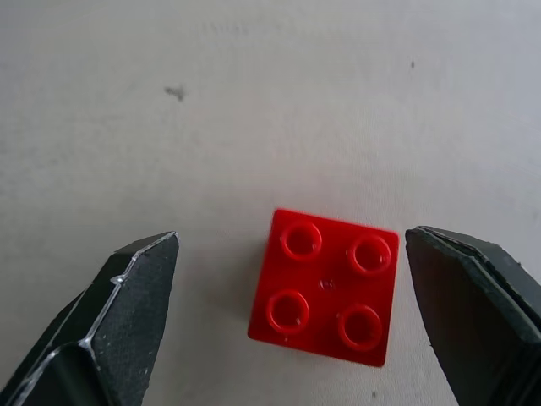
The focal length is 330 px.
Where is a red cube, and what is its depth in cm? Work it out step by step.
Pixel: (324, 300)
Edges: (260, 273), (391, 300)
Apparent span = sqrt((391 - 260)**2 + (300 - 273)**2) = 134 px
True span ~ 3.3 cm
Depth = focal length * true span / apparent span = 330 * 3.3 / 134 = 8.1 cm
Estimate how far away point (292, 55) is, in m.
0.144
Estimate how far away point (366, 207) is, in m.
0.122
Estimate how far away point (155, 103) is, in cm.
13.7
